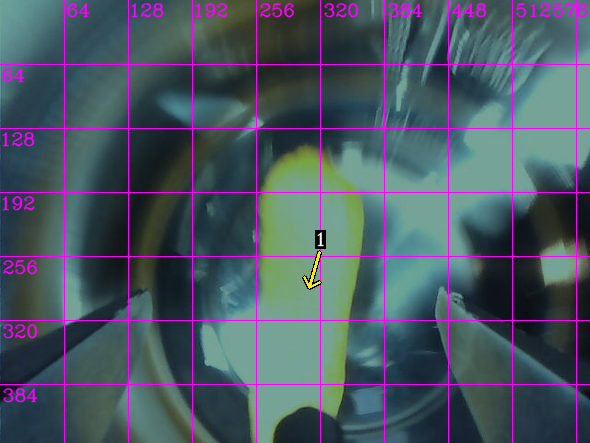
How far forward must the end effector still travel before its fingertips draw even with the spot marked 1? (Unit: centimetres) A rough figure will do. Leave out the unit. 3
